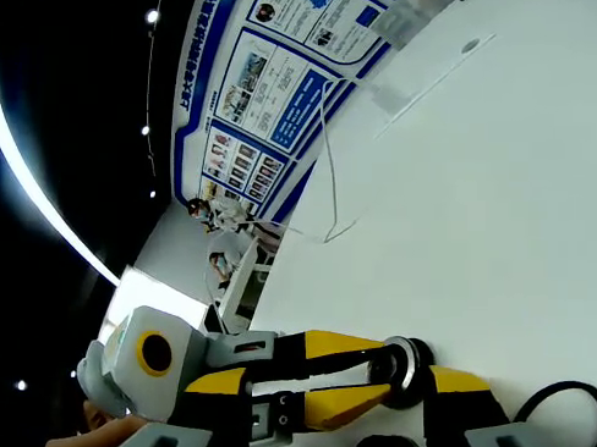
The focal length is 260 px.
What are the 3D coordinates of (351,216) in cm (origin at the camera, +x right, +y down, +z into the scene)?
(7.4, -1.0, 35.8)

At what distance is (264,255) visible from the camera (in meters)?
2.25

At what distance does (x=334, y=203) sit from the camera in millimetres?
462

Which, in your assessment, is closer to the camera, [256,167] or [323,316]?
[323,316]

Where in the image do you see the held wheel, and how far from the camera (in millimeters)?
[400,360], 116 millimeters

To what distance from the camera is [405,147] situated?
0.30m

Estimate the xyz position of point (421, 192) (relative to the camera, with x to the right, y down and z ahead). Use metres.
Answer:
(0.113, -0.031, 0.219)

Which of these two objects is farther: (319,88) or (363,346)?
(319,88)

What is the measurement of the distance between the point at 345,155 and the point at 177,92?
2835 mm

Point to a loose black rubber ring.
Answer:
(565, 386)

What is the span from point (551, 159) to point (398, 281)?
146mm

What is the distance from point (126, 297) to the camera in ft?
11.22

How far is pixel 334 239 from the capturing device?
0.37 metres

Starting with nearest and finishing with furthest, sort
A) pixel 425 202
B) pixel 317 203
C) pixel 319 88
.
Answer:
pixel 425 202 < pixel 317 203 < pixel 319 88

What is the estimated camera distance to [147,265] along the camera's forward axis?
12.467ft

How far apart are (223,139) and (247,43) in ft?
4.29

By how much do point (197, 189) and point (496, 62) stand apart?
420.9 cm

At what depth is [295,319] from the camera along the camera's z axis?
1.176ft

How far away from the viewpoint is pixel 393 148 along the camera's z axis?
1.117ft
